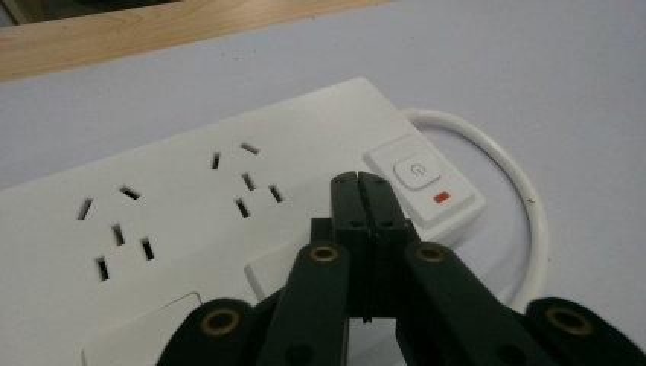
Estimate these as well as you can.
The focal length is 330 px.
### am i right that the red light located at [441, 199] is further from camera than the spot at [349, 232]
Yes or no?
yes

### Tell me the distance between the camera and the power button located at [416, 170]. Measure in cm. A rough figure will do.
13 centimeters

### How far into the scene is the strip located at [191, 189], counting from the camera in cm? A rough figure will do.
12 centimeters

